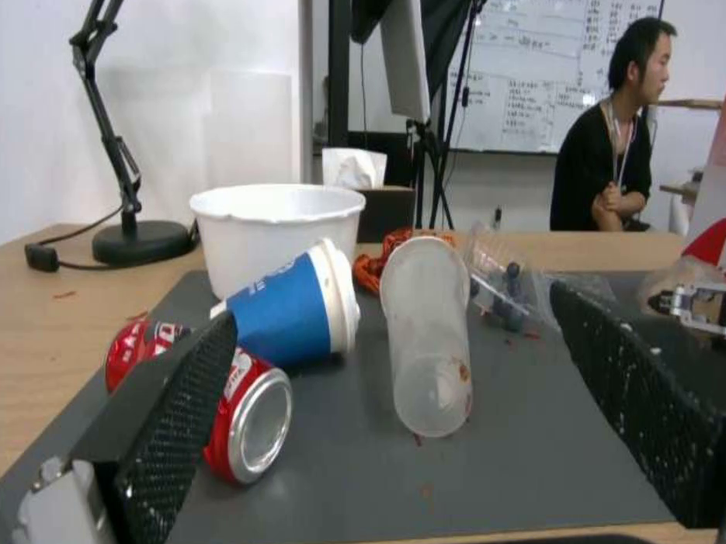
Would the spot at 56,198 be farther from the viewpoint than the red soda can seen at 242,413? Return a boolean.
true

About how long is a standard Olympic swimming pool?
An Olympic swimming pool is 50 metres long.

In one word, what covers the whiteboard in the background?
Writing

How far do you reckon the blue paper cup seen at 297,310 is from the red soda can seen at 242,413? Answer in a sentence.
Measured in 3D, the distance from the blue paper cup seen at 297,310 to the red soda can seen at 242,413 is 10.6 cm.

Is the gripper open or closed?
The gripper is open.

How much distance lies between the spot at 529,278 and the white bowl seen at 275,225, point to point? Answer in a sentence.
A straight line from the spot at 529,278 to the white bowl seen at 275,225 would be 35.7 cm long.

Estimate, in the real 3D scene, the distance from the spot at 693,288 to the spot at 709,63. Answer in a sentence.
The spot at 709,63 lies at a distance from the spot at 693,288 of about 333.0 cm.

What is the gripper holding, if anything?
The gripper isn't holding anything.

